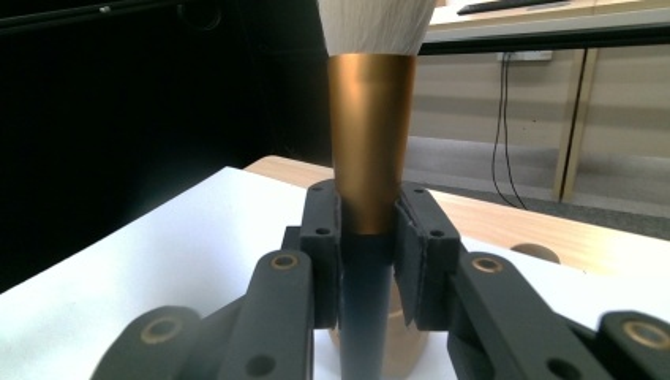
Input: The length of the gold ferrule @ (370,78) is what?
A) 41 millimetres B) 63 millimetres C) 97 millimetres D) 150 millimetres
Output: A
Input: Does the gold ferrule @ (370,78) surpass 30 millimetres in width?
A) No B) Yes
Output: A
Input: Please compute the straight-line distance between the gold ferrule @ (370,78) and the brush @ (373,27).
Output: 10 millimetres.
